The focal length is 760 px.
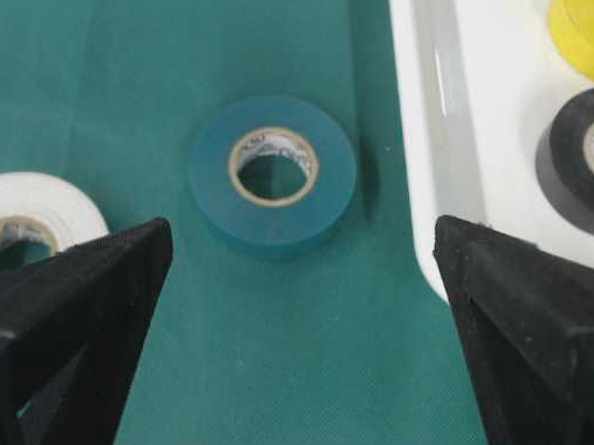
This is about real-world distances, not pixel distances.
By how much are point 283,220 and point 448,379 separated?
0.299 ft

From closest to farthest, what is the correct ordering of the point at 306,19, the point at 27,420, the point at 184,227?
the point at 27,420
the point at 184,227
the point at 306,19

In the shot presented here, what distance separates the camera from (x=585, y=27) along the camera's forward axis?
34.3 cm

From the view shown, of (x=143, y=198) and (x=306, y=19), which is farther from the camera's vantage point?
(x=306, y=19)

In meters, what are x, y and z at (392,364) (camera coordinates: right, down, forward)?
(0.038, 0.056, 0.300)

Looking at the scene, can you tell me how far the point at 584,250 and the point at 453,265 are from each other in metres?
0.204

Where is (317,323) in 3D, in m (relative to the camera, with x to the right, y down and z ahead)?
(0.008, 0.041, 0.305)

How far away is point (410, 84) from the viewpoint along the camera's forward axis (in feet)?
0.987

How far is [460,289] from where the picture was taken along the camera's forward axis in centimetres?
13.5

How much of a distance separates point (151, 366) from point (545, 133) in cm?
19.5

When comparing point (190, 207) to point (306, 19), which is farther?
point (306, 19)

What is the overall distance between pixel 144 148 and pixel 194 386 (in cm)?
10.8

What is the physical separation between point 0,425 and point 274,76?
27.9 centimetres

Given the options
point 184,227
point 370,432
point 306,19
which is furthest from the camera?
point 306,19

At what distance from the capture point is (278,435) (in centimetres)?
28.7

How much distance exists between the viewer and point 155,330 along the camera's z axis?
0.991 ft

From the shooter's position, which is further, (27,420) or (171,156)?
(171,156)

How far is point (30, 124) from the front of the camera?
337 millimetres

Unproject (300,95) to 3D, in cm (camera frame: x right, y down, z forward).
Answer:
(0.2, -5.9, 34.8)

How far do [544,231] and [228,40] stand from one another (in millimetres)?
170

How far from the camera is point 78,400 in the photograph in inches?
4.85

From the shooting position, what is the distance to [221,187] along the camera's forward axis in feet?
1.018

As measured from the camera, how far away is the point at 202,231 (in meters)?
0.320
